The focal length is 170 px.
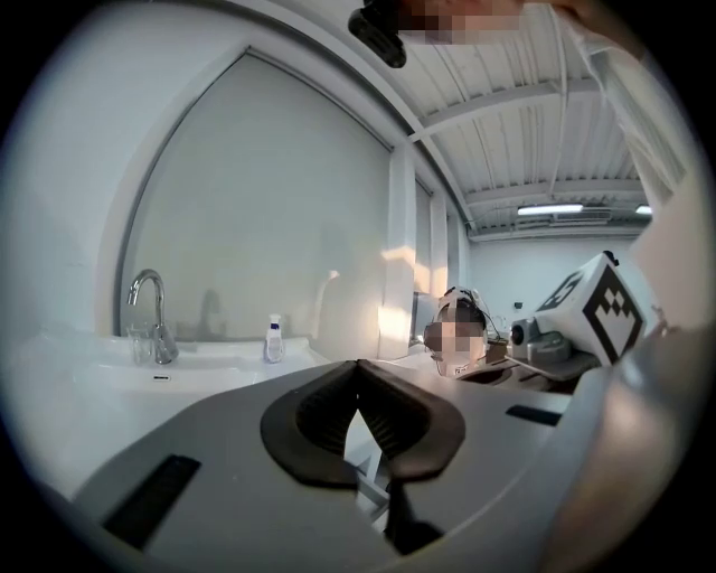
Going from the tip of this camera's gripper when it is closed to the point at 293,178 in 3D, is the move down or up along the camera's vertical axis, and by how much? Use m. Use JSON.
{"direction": "up", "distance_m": 0.605}

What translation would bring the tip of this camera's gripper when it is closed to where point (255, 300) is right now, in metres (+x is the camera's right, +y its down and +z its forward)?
(-0.441, 0.015, 0.550)

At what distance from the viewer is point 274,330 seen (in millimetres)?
504

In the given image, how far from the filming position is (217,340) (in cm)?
53.9

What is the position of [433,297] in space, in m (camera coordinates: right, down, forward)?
(0.953, 0.154, 1.970)

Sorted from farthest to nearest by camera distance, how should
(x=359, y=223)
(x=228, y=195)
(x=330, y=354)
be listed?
(x=359, y=223), (x=330, y=354), (x=228, y=195)

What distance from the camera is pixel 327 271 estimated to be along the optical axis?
929mm

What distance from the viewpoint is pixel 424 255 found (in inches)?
73.90

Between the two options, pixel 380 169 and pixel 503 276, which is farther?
pixel 503 276

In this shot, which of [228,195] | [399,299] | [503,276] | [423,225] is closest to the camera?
[228,195]

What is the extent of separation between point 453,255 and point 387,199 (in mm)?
1785

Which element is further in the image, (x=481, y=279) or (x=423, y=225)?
(x=481, y=279)

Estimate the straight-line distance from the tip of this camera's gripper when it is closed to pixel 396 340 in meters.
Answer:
1.264

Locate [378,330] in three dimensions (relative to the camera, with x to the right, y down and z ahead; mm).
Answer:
(174, 360, 1280)

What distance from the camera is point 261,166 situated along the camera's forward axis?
63.4cm

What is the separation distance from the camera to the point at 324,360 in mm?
552

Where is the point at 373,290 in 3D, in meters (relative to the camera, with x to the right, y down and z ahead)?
(0.122, 0.042, 1.221)

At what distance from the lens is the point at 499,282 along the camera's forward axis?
2937mm

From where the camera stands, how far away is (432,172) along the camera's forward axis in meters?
1.728

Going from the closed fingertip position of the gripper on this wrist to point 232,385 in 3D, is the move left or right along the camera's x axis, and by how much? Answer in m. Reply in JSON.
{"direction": "left", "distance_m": 0.344}

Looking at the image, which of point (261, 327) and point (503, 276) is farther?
point (503, 276)

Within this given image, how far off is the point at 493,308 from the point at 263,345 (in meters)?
4.050

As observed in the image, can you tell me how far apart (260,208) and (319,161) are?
49.0 cm

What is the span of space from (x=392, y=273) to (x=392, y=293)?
0.160 m

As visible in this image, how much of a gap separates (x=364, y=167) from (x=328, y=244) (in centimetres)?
74.2

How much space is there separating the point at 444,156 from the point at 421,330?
2.230 metres

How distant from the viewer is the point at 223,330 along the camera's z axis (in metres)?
0.559
